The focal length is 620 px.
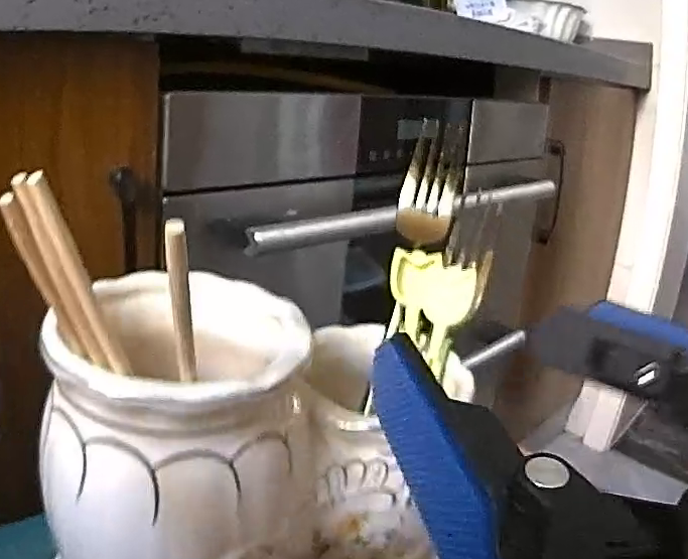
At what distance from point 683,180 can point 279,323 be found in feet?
3.900

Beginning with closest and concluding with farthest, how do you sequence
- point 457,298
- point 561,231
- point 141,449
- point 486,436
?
1. point 486,436
2. point 141,449
3. point 457,298
4. point 561,231

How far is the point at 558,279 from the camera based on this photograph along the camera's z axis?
102.1 cm

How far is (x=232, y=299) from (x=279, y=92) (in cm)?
31.6

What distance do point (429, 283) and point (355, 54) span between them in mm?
481

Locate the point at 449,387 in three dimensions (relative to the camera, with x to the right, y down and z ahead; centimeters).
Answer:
(4.5, 4.4, 25.2)

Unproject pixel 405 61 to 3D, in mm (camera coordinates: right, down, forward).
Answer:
(83, -259, 724)

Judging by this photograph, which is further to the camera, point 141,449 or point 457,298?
point 457,298

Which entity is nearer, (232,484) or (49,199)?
(49,199)

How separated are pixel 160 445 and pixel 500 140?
26.49 inches

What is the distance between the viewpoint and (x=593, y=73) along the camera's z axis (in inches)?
34.15

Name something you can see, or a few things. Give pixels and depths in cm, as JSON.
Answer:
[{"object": "white ceramic double-pot utensil holder", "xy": [187, 495], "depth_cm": 16.7}]

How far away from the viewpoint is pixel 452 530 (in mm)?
94

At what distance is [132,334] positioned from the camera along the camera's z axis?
20.9 centimetres

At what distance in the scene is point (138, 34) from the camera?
378 millimetres

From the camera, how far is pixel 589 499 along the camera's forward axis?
86 mm

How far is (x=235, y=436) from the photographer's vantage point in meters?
0.172

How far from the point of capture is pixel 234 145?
0.469m
